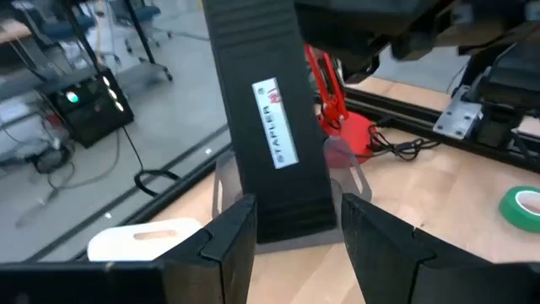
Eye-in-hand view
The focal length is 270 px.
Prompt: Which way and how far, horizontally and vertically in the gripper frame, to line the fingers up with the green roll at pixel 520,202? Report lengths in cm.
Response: right 32.1 centimetres / down 12.8 centimetres

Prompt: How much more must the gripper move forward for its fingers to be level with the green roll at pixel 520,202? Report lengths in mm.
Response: roughly 223 millimetres

